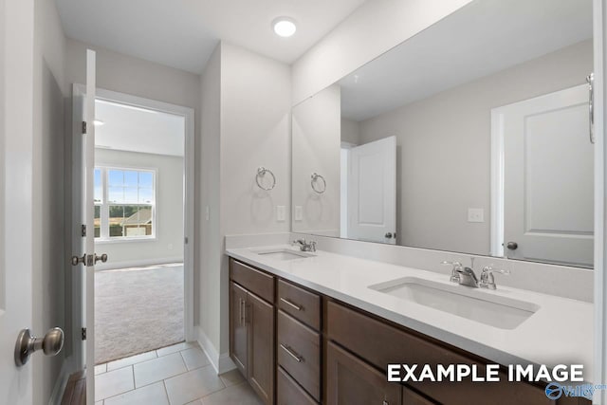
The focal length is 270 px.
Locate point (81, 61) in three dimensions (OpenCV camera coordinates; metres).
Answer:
(-1.72, -1.09, 2.11)

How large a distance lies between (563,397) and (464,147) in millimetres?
1016

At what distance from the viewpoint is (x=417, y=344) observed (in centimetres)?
80

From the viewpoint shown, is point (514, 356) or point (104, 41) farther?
point (104, 41)

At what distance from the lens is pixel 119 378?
1931 millimetres

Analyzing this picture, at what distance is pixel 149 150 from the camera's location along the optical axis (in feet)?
18.7

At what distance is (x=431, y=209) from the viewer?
1433mm

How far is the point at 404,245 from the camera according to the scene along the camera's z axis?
1.54 meters

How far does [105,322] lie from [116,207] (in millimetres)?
3527

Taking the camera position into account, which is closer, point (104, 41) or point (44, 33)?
point (44, 33)

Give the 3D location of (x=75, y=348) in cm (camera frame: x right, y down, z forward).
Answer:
(-171, 110, 205)

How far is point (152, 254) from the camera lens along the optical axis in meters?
6.00

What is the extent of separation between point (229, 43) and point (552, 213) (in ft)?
7.36

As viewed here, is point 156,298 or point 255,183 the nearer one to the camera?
point 255,183

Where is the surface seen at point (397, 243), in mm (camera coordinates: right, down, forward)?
(544, 235, 1578)

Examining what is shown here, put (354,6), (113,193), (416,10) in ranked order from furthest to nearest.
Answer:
1. (113,193)
2. (354,6)
3. (416,10)

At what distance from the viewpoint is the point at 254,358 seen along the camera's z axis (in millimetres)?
1675

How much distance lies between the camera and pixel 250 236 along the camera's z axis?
7.07 ft

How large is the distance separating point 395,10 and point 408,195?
40.9 inches

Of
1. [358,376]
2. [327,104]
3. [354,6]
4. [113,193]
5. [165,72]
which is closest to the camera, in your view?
[358,376]

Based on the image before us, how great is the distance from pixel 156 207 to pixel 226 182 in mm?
4844

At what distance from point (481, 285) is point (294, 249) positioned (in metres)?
1.28

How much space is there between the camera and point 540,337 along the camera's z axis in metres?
0.69
